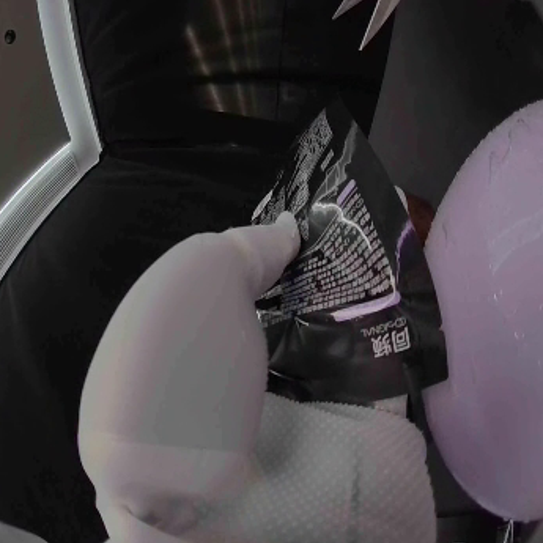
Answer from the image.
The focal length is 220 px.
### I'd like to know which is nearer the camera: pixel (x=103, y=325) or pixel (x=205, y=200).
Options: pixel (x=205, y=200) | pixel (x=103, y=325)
pixel (x=103, y=325)

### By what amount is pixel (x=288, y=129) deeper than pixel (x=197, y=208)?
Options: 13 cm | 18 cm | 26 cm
18 cm

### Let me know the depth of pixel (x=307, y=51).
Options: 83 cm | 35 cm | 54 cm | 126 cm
83 cm

